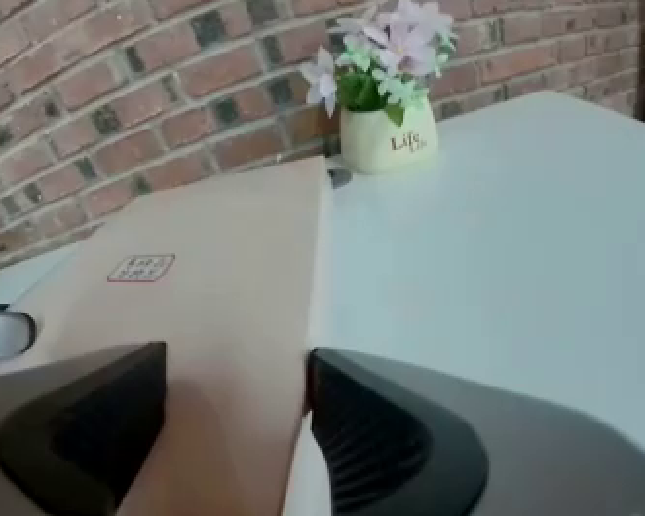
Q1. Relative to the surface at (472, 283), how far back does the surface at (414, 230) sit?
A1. About 0.054 m.

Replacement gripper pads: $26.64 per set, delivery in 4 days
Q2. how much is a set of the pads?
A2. A set costs $26.64.

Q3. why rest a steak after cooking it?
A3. Resting helps the meat hold on to more of its juices when it's cut.

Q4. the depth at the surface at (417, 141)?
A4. About 0.347 m from the camera.

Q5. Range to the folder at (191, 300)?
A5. Somewhere near 0.123 m.

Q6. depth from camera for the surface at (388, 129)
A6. Depth: 0.327 m.

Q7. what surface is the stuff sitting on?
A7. It's on a plain white tabletop.

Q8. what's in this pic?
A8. Two dark gripper fingers are over a flat beige item with a small red-outlined mark, with a pot of pale pink flowers farther back.

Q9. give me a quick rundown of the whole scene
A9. A gripper's two dark-tipped fingers reach in from the bottom, near a flat beige item with a small red-outlined mark. Behind it, a cream pot of light pink flowers stands against a brick wall. Part of a rounded grey object shows at the left edge.

